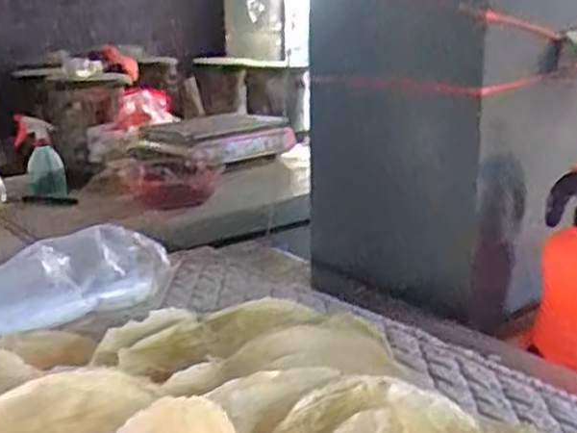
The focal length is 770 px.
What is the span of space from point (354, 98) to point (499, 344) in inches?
19.49

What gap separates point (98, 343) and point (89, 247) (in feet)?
0.83

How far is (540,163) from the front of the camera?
1.16 meters

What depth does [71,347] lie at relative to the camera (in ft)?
3.27

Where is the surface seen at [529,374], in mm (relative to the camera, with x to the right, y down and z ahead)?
(307, 202, 972)

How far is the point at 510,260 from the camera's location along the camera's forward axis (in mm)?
1184

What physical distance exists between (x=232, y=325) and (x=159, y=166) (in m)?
0.71

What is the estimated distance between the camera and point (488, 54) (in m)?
1.10

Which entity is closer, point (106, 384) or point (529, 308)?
point (106, 384)

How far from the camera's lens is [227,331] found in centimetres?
108.2

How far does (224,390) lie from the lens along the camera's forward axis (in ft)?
2.74

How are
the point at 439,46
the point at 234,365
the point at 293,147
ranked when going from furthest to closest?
the point at 293,147 > the point at 439,46 > the point at 234,365

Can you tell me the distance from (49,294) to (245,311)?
274 millimetres

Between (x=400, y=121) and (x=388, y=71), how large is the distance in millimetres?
100

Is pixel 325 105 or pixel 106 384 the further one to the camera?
pixel 325 105

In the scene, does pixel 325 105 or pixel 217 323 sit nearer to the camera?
pixel 217 323

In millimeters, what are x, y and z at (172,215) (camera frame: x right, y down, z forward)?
(-242, -3, 1604)

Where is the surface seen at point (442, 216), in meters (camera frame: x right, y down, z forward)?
(0.290, 0.001, 1.435)

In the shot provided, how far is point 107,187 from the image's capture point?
1711mm

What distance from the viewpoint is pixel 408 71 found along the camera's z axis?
4.162ft

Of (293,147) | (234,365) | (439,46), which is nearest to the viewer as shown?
(234,365)

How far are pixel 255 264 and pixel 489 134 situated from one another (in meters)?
0.44

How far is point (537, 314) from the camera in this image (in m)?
1.16
